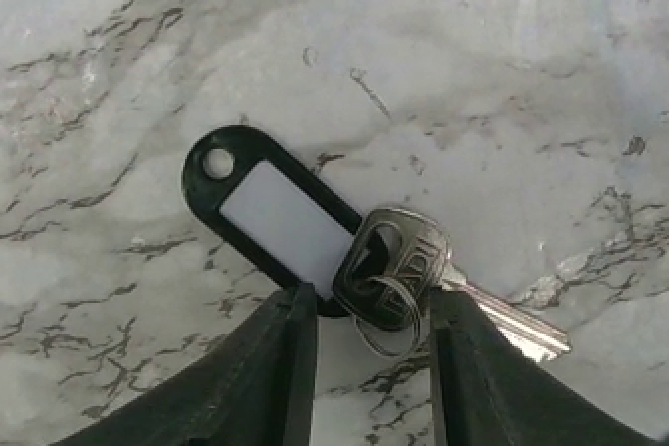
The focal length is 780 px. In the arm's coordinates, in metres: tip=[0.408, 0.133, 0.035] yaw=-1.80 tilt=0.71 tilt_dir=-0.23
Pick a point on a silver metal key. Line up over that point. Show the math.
Silver metal key: pixel (419, 243)
Where the gripper would land: (372, 290)
Error right in the image ≈ 0.010 m
Error up in the image ≈ 0.010 m
Image right, in the arm's axes = (cos(yaw), sin(yaw)) = (cos(-1.80), sin(-1.80)) = (-0.227, -0.974)
Image up, in the arm's axes = (-sin(yaw), cos(yaw)) = (0.974, -0.227)
Move = error right * image right + error up * image up = 0.010 * (-0.227, -0.974) + 0.010 * (0.974, -0.227) = (0.007, -0.012) m
New position = tip + move = (0.408, 0.133) + (0.007, -0.012) = (0.415, 0.121) m
Length of the move = sqrt(0.007^2 + (-0.012)^2) = 0.014 m
Lined up already (within 0.02 m)? 0.014 < 0.02, so yes
